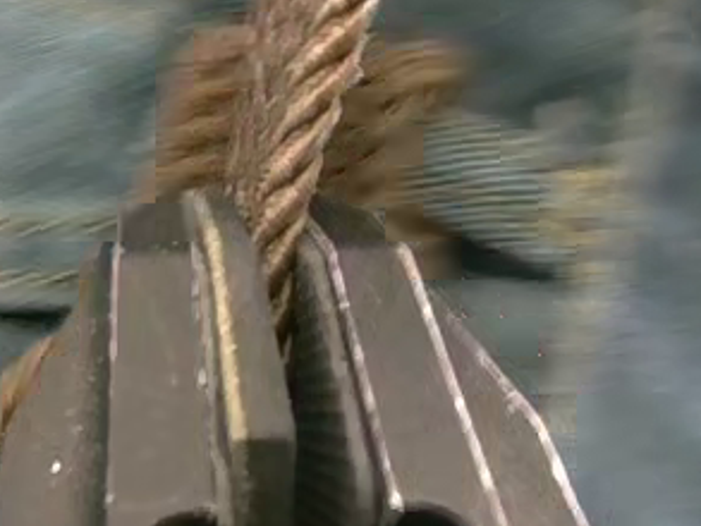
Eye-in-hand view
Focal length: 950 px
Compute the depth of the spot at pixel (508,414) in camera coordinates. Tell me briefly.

Approximately 6.7 cm.

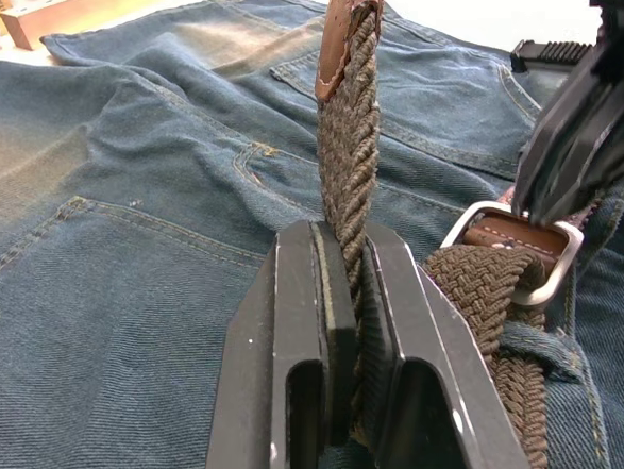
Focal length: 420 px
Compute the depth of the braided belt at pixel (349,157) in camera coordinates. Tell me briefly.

Approximately 7.9 cm.

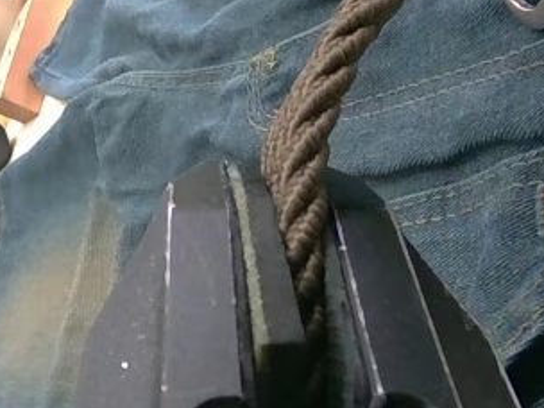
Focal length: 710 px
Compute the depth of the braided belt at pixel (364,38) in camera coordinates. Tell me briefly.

Approximately 7.7 cm.

